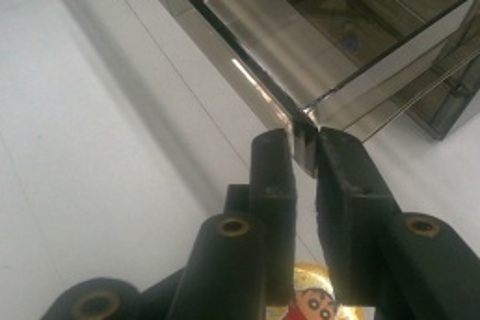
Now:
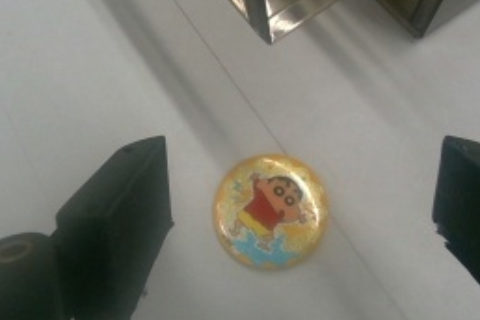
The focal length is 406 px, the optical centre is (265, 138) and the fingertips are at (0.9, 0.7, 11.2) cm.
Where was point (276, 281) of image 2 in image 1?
out of view
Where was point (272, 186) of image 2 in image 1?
[306, 299]
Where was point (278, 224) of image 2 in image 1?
out of view
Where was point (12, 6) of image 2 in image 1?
[42, 108]
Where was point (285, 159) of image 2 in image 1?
[318, 268]
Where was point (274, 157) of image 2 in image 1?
[307, 266]
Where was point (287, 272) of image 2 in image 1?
out of view
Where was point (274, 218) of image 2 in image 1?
out of view
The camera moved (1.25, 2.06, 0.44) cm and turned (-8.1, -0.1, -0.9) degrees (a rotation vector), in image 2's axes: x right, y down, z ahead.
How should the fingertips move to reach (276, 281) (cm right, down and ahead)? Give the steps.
Match in image 1: out of view, so can't triangulate
Estimated depth ≈ 15.0 cm
Right of the camera = (x - centre x) * depth / focal length = (276 - 265) * 15.0 / 406 = 0.4 cm
Down from the camera = (y - centre y) * depth / focal length = (281 - 138) * 15.0 / 406 = 5.3 cm
From the fingertips = (right, down, depth) - fingertips = (0.4, 5.3, 15.0) - (0.9, 0.7, 11.2) = (-0.5, 4.6, 3.8) cm
Between the fingers? no
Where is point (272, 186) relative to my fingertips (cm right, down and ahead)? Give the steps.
Match in image 1: (306, 299)
Lens distortion: small
Without the rotation = (306, 299) rotated by (8.1, 0.1, 0.9) degrees = (303, 236)
Shift in y = 236 - 186 = 50 px
Pixels from centre = 236 - 138 = 98 px
Depth = (focal length * move down - pixels from centre * move ahead) / shift = (406 * 2.06 - 98 * 0.44) / 50 = (836.36 - 43.12) / 50 = 793.24 / 50 = 15.9 cm
Right of the camera = (x - centre x) * depth / focal length = (272 - 265) * 15.9 / 406 = 0.3 cm
Down from the camera = (y - centre y) * depth / focal length = (186 - 138) * 15.9 / 406 = 1.9 cm
From the fingertips = (right, down, depth) - fingertips = (0.3, 1.9, 15.9) - (0.9, 0.7, 11.2) = (-0.6, 1.2, 4.7) cm
Between the fingers? no
